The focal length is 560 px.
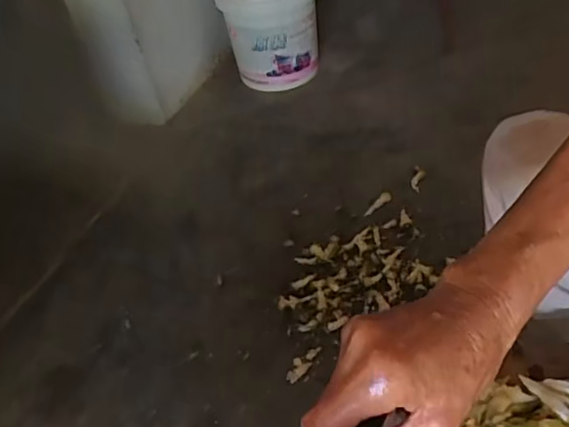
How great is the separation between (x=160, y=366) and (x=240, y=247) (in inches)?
11.22

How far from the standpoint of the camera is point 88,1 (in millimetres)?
1179

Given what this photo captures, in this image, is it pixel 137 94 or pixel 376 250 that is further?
pixel 137 94

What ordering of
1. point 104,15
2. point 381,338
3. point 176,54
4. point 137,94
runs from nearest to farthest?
point 381,338, point 104,15, point 137,94, point 176,54

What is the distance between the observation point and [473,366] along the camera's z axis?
0.951 feet

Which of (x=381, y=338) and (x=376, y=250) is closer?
(x=381, y=338)

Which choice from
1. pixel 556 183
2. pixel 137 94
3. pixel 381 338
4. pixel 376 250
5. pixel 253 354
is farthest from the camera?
pixel 137 94

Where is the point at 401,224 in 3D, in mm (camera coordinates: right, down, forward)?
(231, 22, 1092)

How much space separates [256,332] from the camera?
3.137 feet

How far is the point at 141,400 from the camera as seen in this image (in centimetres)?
89.9

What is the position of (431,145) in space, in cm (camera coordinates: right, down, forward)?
(33.6, -15.4, 125.6)

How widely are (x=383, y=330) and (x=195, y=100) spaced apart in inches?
50.10

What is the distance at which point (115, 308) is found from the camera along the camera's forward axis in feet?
3.405

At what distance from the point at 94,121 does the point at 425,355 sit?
129.5cm

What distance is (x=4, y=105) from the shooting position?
5.277ft

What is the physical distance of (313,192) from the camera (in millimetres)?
1188

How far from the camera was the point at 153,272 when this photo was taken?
1085 mm

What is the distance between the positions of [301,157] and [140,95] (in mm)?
406

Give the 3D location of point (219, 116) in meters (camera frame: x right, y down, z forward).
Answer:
(-0.170, -0.254, 1.480)

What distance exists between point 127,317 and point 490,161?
2.396 ft

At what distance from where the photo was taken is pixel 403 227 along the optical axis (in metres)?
1.086

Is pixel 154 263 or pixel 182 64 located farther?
pixel 182 64

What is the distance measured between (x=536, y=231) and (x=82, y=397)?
783 millimetres
